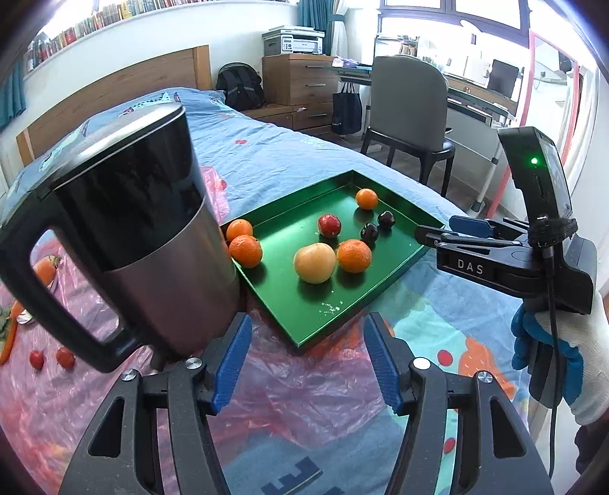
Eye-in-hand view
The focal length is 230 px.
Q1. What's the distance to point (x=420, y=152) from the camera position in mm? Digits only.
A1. 926

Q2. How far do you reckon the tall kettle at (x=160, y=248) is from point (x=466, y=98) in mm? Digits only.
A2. 1190

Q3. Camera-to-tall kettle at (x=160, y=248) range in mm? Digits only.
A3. 136

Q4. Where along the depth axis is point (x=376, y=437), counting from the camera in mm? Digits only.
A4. 165

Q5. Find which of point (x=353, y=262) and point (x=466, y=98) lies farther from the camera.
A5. point (x=466, y=98)

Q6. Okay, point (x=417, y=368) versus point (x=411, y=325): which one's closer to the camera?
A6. point (x=417, y=368)

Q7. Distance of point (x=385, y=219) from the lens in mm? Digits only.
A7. 357

